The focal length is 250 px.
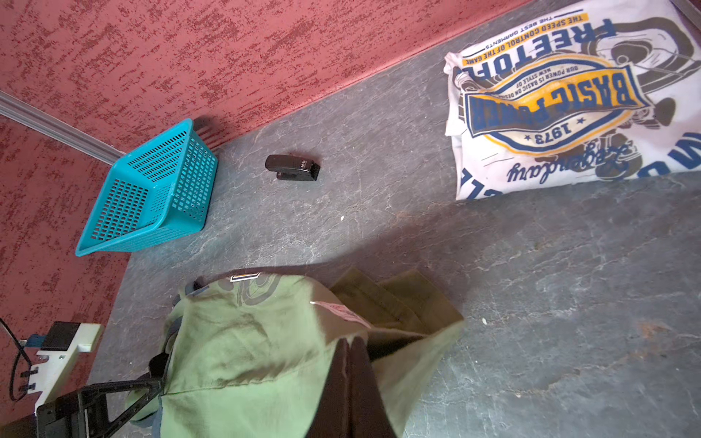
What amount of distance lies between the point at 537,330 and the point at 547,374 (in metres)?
0.036

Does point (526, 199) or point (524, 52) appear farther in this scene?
point (524, 52)

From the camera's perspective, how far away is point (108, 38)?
1.503 ft

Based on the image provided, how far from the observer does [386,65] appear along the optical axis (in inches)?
19.32

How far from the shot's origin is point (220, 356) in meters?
0.367

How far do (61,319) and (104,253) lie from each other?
16.3 cm

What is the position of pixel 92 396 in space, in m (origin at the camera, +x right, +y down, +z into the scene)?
(-0.299, 0.203, 0.289)

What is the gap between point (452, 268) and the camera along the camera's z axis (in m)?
0.304

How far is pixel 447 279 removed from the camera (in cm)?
30.2

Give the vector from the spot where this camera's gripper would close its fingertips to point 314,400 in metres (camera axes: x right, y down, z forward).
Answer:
(-0.032, 0.133, 0.162)

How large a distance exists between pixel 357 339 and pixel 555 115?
1.111 feet

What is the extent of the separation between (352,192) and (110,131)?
714mm

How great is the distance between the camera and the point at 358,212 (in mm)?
396

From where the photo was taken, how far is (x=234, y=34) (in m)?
0.457

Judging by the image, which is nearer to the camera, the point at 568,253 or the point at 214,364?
the point at 568,253

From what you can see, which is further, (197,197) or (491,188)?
(197,197)

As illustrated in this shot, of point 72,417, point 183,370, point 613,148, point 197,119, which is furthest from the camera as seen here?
point 197,119

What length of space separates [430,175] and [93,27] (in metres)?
0.642

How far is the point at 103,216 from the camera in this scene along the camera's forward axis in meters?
0.642

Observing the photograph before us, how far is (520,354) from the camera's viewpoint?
24.7cm

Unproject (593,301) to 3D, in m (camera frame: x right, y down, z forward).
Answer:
(0.239, 0.080, 0.237)

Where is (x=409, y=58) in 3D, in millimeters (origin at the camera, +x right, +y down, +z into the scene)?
(120, -275, 468)

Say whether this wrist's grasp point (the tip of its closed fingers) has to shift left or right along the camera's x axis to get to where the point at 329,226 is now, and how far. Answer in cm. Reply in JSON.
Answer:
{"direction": "left", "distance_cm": 2.6}

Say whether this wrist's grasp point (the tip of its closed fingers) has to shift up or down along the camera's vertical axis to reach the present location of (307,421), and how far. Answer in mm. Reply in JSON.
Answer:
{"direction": "down", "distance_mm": 154}

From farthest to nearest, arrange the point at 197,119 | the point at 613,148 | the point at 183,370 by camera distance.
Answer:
1. the point at 197,119
2. the point at 183,370
3. the point at 613,148

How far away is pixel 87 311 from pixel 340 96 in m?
0.809

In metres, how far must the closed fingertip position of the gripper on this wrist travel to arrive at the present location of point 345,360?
0.016
